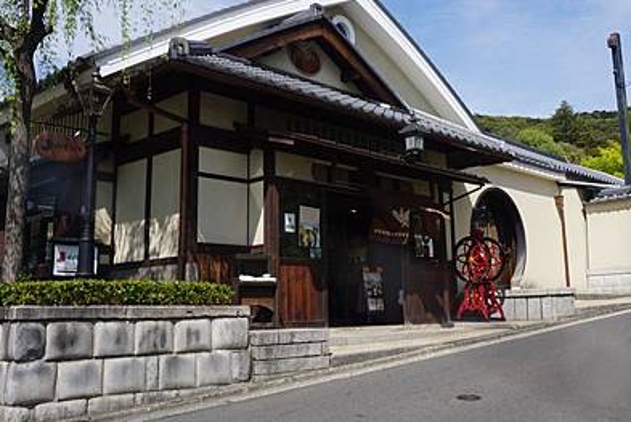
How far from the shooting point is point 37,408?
7.36 metres

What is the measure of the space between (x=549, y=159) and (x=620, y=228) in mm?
3294

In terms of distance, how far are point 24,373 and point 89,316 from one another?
0.83 m

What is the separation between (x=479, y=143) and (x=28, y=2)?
10.2 m

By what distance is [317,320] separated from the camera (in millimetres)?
12338

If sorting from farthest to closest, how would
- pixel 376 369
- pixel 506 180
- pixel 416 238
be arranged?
1. pixel 506 180
2. pixel 416 238
3. pixel 376 369

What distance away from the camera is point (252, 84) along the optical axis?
10.8m

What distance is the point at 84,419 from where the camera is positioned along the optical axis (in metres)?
7.65

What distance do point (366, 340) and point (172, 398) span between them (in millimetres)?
4452

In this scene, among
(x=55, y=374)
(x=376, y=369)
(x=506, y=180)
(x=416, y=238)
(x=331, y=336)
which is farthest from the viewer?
(x=506, y=180)

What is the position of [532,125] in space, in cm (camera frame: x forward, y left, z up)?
(5503, -1738, 681)

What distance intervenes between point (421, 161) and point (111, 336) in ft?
31.3

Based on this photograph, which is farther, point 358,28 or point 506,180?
point 506,180

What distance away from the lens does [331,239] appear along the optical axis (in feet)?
52.6

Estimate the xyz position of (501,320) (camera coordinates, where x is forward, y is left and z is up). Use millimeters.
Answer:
(15589, -4156, -2426)

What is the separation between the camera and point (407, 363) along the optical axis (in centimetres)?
1040

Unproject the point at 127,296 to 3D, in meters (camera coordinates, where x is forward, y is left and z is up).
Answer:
(8.26, 2.17, -0.98)

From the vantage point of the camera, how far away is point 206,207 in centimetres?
1145

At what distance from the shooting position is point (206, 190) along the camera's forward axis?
11.5 meters

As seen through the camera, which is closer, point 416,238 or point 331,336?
point 331,336

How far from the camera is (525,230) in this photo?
2082cm

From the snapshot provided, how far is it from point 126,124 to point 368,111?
4434mm

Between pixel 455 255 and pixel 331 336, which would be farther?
pixel 455 255
